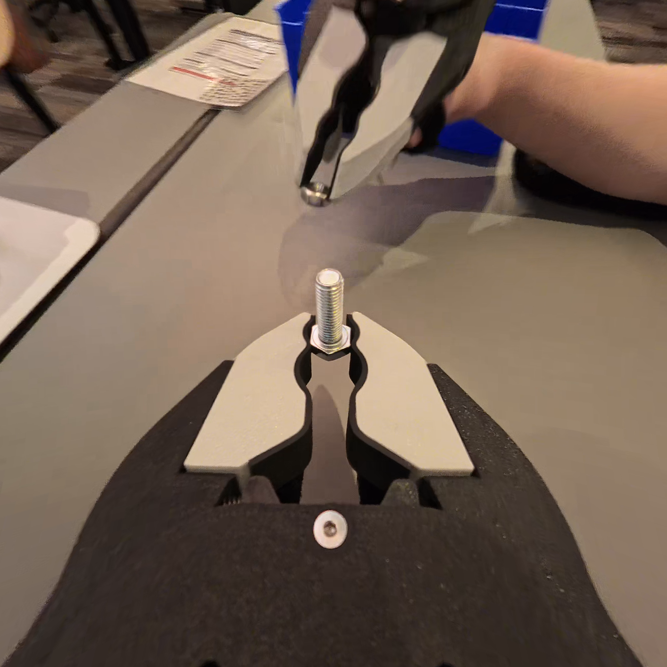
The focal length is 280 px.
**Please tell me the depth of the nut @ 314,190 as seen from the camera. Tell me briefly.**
15.9 cm or so.

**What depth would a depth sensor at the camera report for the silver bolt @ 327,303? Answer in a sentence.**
The camera is 9.6 cm from the silver bolt @ 327,303.

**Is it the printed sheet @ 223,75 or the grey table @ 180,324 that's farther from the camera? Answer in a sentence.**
The printed sheet is farther.

